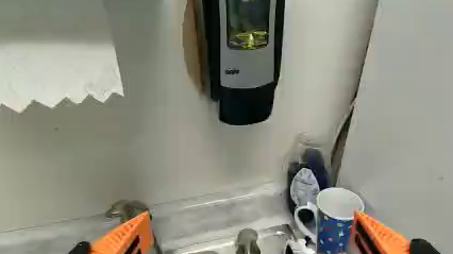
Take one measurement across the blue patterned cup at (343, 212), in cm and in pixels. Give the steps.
True size ≈ 11.9 cm
Edges: (314, 236), (360, 200)
Size in pixels = √((360 - 314)² + (236 - 200)²) = 58 px
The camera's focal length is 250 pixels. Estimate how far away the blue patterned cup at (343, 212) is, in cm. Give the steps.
Depth = focal length · true size / size in pixels = 250 · 11.9 / 58 = 51.3 cm
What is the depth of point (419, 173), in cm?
36.1
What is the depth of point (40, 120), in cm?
40.3
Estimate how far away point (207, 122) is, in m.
0.49
